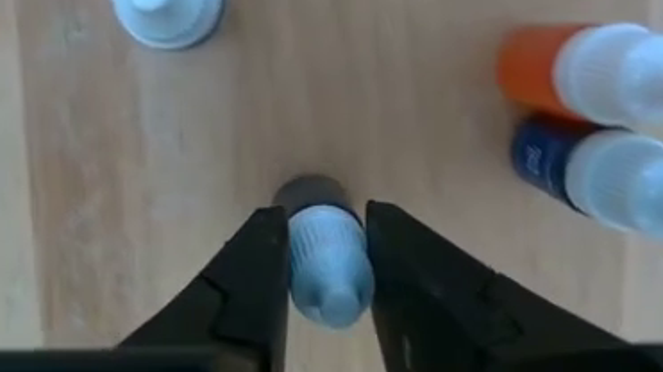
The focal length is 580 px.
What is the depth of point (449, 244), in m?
0.09
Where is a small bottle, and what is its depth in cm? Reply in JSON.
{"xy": [613, 76], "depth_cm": 8.8}
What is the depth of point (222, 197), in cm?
12.7
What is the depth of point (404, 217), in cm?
9.8
